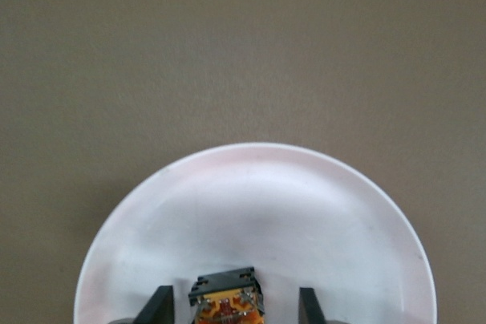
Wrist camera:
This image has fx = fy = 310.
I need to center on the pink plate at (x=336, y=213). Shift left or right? right
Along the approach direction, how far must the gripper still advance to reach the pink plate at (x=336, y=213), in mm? 8
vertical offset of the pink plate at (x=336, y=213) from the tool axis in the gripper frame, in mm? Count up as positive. 46
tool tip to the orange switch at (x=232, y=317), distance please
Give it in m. 0.016
